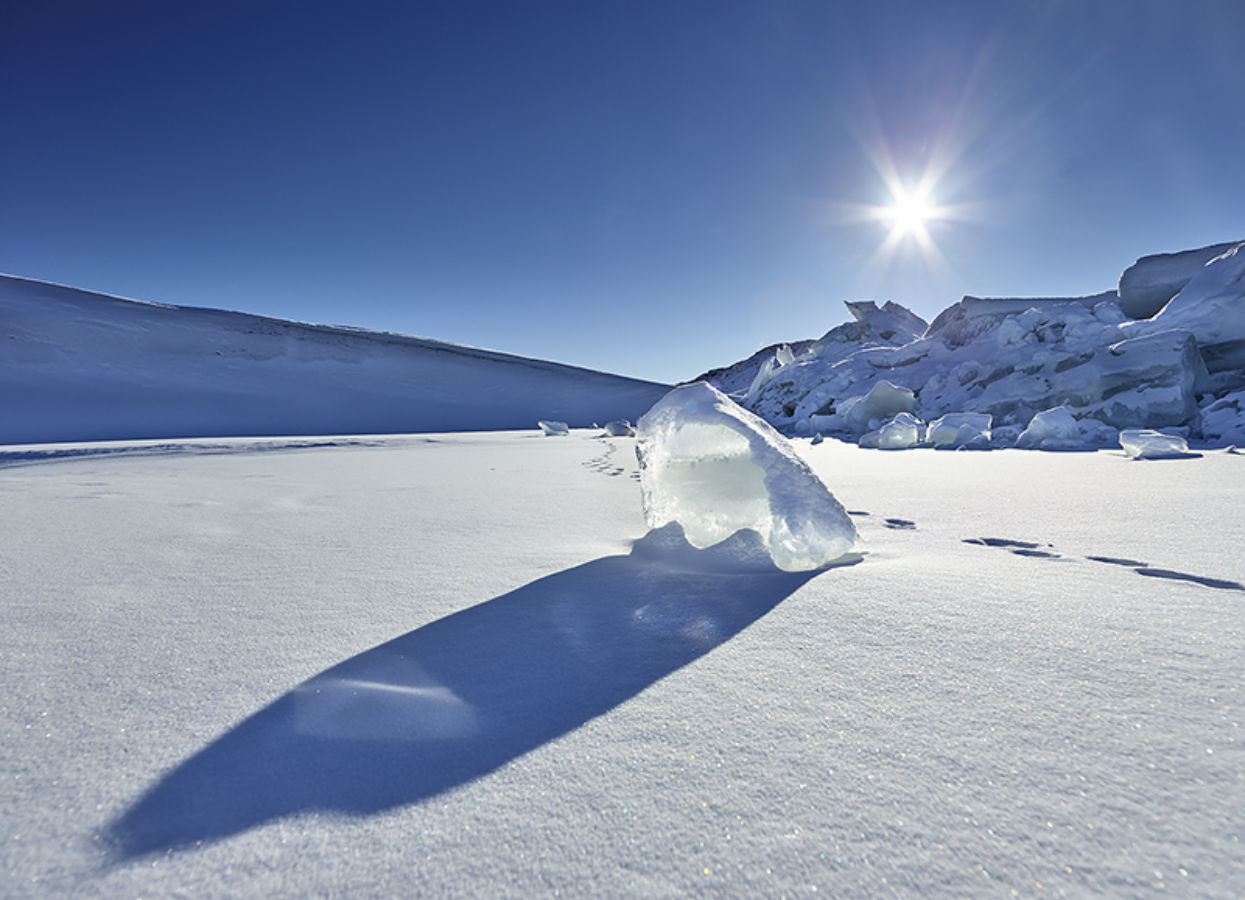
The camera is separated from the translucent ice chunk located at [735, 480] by 2.56 m.
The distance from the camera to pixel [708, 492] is 2.58 m.
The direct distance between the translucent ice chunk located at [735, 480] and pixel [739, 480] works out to 0.02 m.
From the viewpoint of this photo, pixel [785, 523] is 2.32 m away.
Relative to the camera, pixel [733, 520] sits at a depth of 2.51 m.
